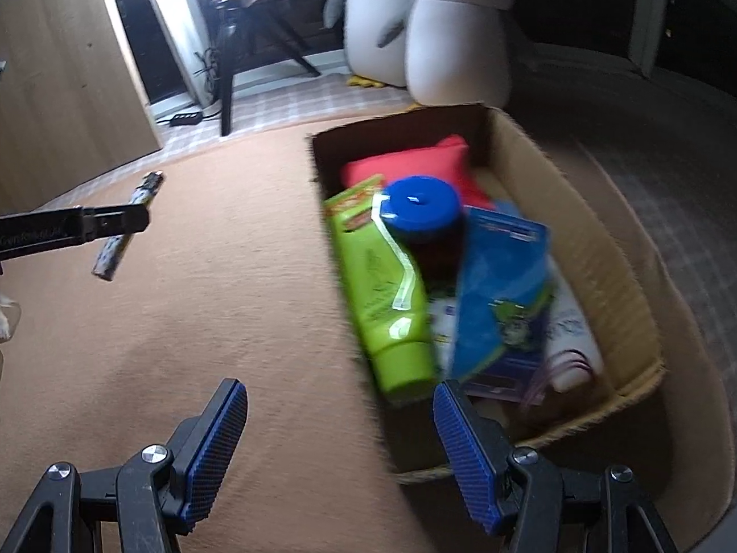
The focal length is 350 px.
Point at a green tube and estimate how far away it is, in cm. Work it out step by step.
Pixel: (388, 298)
Edges: (346, 301), (423, 281)
Size in the image = √((423 − 346)² + (301 − 281)²) = 80 px
True size ≈ 4.5 cm
Distance = focal length × true size ÷ size in the image = 350 × 4.5 ÷ 80 = 19.7 cm
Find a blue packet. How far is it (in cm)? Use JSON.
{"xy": [499, 292], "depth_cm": 18.1}
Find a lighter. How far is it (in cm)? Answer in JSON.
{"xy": [112, 255], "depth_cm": 18.7}
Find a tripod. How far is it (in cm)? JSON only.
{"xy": [229, 64], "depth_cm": 37.3}
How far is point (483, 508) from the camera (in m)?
0.065
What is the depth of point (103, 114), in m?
0.385
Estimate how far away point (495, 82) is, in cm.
28.4
